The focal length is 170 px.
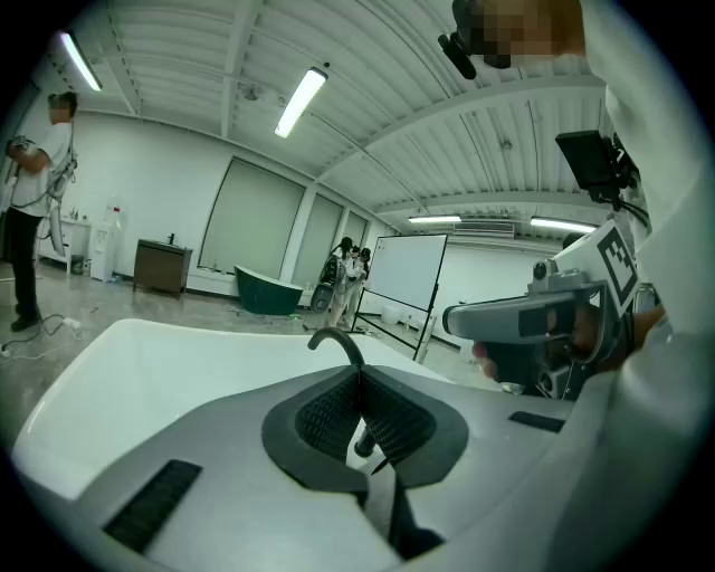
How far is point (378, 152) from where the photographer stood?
2900 mm

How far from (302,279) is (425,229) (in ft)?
14.746

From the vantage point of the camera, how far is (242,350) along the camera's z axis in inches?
33.57

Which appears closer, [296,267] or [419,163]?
[419,163]

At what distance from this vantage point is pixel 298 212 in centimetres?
411.0

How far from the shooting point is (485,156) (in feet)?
7.044

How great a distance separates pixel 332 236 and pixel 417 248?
2912 mm

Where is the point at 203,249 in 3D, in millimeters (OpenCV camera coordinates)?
(-3426, -752, 2902)

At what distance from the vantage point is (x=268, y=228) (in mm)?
3781

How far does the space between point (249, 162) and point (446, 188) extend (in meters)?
4.673

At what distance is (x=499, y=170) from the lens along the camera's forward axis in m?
2.268

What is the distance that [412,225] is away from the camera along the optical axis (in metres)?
5.694

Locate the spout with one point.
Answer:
(341, 334)

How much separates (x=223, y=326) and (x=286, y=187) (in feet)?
11.693

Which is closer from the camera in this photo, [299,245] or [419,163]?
[419,163]

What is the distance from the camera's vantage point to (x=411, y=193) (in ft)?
12.015

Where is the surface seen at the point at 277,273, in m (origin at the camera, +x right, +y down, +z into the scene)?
(-2.150, -0.279, 4.174)

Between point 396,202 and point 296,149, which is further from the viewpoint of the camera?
point 396,202
